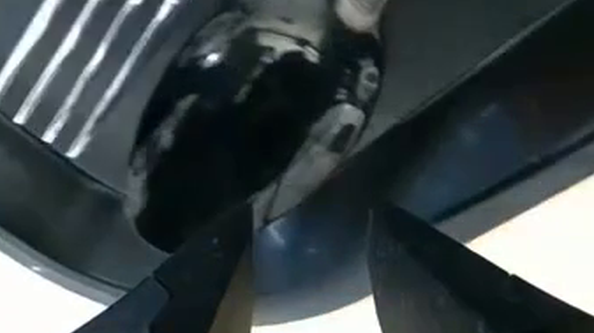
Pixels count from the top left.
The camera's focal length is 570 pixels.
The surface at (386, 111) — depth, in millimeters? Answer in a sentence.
I'd say 126 millimeters.
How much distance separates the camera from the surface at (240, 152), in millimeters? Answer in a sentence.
The depth is 120 millimeters.
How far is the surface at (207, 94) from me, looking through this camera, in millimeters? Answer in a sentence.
The depth is 114 millimeters.
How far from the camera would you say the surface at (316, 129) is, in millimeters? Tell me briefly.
Approximately 120 millimeters.
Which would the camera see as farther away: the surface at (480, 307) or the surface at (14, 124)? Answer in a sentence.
The surface at (14, 124) is further away.
